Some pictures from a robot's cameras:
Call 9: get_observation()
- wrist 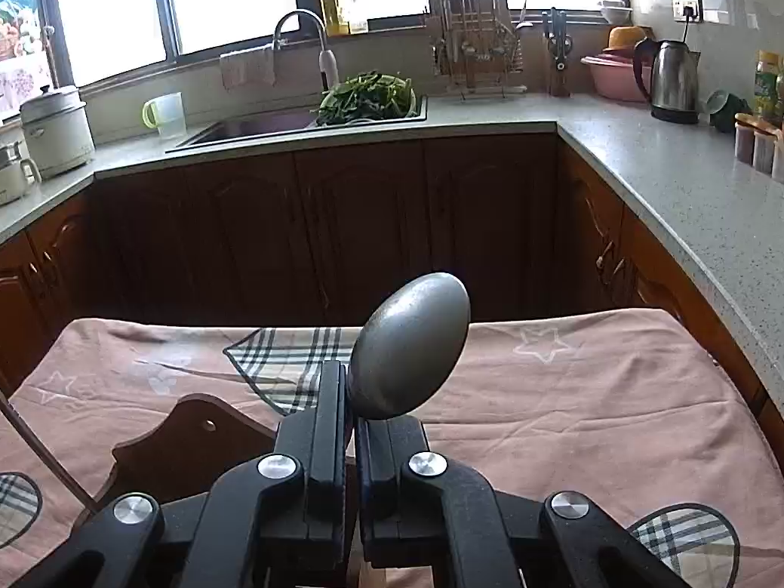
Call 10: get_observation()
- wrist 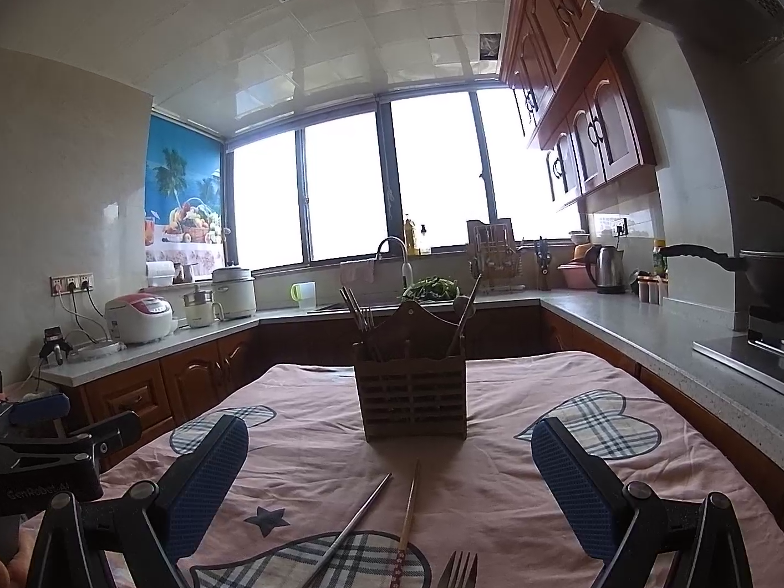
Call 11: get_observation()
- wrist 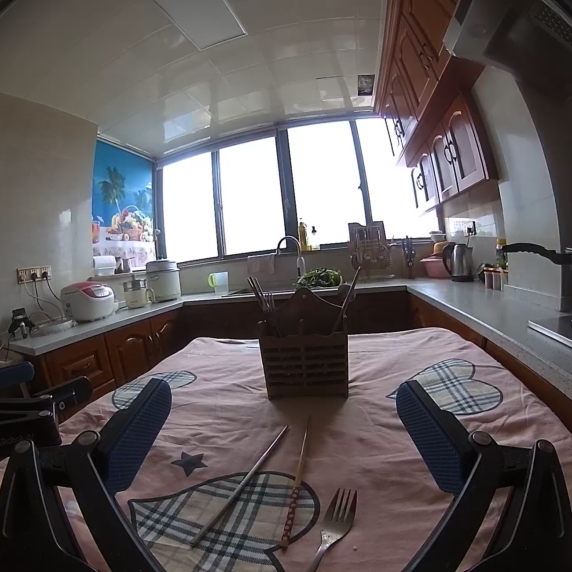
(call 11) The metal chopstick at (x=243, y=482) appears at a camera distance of 9.8 inches.
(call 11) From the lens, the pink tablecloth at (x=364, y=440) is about 12.0 inches away.
